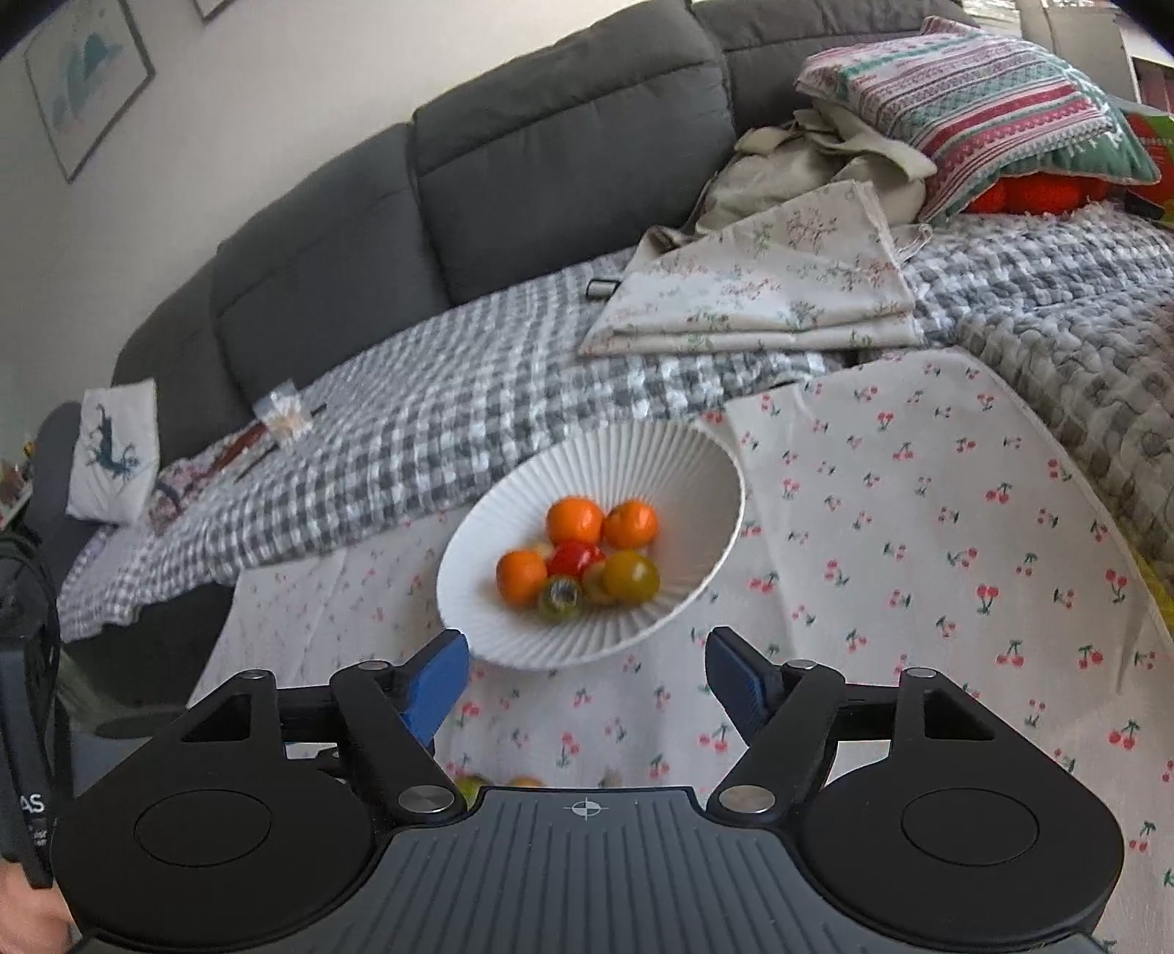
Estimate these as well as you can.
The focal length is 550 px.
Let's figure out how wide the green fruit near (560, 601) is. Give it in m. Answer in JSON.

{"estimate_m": 0.026}

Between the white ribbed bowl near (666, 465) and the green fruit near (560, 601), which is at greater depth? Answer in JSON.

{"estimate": "white ribbed bowl"}

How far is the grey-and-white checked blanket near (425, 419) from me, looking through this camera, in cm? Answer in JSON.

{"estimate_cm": 53.9}

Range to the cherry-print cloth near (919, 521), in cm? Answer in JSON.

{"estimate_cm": 27.9}

